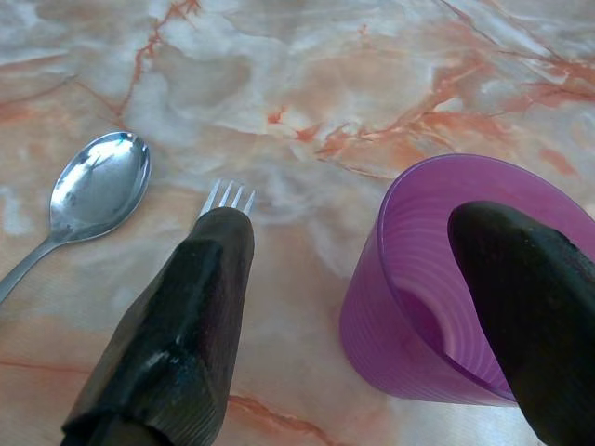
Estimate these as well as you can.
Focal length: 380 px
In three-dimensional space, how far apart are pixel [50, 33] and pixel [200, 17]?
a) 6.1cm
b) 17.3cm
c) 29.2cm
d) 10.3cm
d)
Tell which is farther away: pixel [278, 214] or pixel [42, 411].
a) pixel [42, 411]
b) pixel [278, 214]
b)
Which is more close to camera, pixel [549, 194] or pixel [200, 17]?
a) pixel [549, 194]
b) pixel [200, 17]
a)
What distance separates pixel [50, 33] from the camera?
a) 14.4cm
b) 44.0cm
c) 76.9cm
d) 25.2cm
d)
